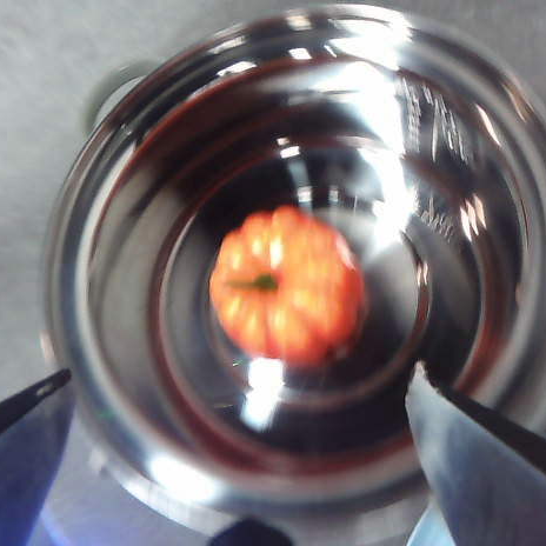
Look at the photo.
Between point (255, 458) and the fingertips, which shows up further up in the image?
the fingertips

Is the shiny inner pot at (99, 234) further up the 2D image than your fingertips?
yes

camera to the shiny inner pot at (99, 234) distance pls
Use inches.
10.6 inches

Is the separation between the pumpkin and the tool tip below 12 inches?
yes

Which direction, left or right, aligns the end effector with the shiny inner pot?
left

